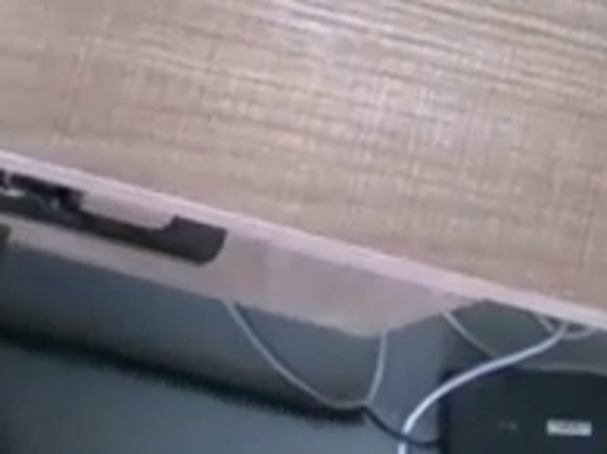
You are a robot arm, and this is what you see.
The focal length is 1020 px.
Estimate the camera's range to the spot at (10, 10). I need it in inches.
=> About 11.6 inches.
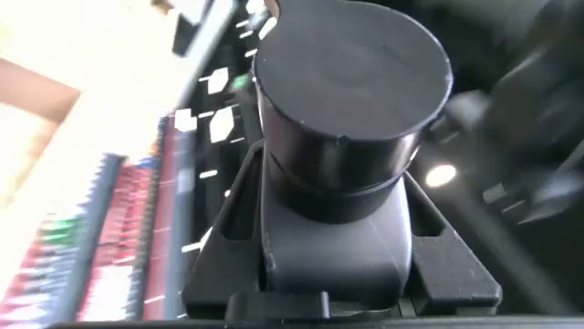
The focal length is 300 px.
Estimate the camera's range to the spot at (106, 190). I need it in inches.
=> About 30.4 inches.
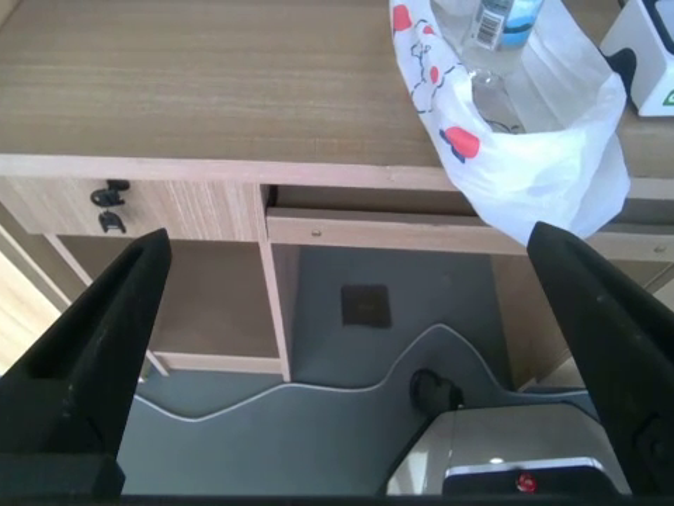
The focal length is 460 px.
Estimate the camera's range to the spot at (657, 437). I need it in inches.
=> About 3.4 inches.
